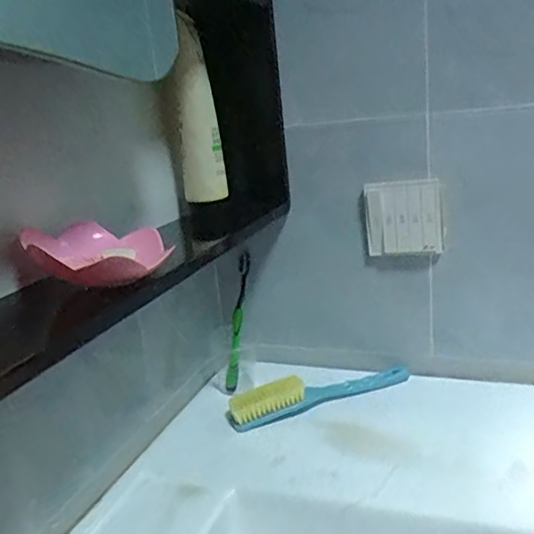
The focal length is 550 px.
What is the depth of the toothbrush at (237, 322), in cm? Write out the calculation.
Edge pixels: (246, 251), (230, 394)
Physical size parallel to the image plane ≈ 18.8 cm
Apparent size = √((246 - 230)² + (394 - 251)²) = 144 px
Depth = focal length · physical size / apparent size = 550 · 18.8 / 144 = 71.8 cm
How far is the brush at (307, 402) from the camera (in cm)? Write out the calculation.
Edge pixels: (229, 424), (405, 368)
Physical size parallel to the image plane ≈ 22.4 cm
Apparent size = √((405 - 229)² + (424 - 368)²) = 185 px
Depth = focal length · physical size / apparent size = 550 · 22.4 / 185 = 66.6 cm
